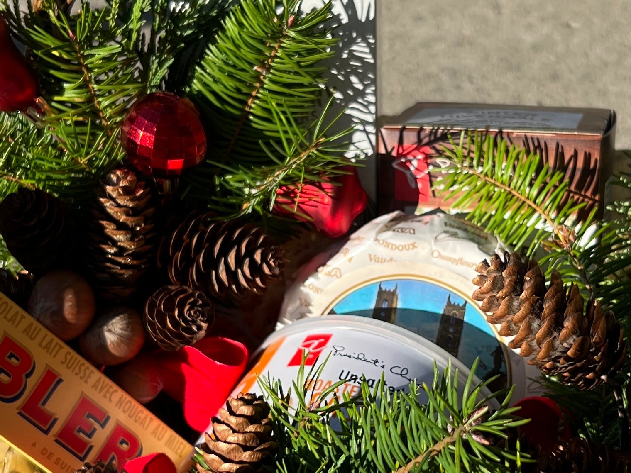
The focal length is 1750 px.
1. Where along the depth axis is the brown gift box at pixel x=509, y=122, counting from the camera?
It's roughly 841 millimetres from the lens.
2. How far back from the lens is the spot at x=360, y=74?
Depth: 835 millimetres.
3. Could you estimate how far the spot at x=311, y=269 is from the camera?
Looks like 828 millimetres.
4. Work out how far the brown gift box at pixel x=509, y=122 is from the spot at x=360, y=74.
roughly 75 millimetres
